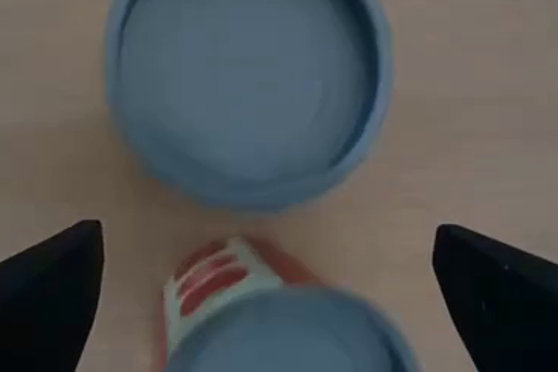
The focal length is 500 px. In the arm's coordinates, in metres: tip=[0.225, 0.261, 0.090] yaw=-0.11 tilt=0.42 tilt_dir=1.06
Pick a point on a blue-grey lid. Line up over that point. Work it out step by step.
Blue-grey lid: pixel (249, 58)
Where the gripper would land: (234, 226)
Error right in the picture: about -0.006 m (as if seen from straight overhead; perspective puts the point's pixel right of the landing spot)
Error up in the picture: about 0.044 m
Picture right, in the arm's axes = (cos(yaw), sin(yaw)) = (cos(-0.11), sin(-0.11)) = (0.994, -0.110)
Picture up, in the arm's axes = (-sin(yaw), cos(yaw)) = (0.110, 0.994)
Move = error right * picture right + error up * picture up = -0.006 * (0.994, -0.110) + 0.044 * (0.110, 0.994) = (-0.001, 0.044) m
Target = tip + move = (0.225, 0.261) + (-0.001, 0.044) = (0.224, 0.305) m
Length of the move = sqrt((-0.001)^2 + 0.044^2) = 0.044 m
Lined up before moving (within 0.02 m)? 0.044 >= 0.02, so no
